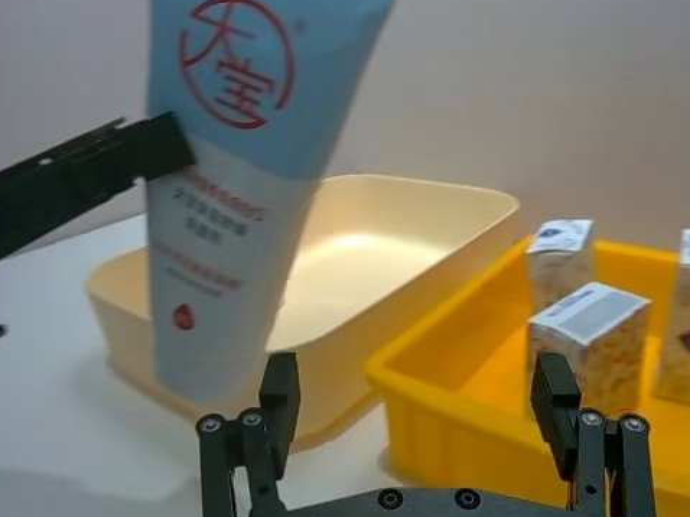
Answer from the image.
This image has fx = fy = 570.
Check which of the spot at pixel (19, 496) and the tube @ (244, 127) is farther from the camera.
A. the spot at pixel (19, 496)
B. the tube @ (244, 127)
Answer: A.
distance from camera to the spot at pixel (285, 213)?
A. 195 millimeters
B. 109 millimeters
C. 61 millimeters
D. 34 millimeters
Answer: A.
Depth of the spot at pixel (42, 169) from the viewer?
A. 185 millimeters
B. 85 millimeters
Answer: A.
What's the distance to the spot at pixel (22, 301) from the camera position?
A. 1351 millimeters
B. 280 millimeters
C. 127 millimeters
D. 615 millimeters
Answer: D.
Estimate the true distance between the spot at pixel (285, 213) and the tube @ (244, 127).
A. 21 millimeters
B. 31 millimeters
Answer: B.
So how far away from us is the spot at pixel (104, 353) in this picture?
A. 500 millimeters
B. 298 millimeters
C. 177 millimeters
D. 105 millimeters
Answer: A.
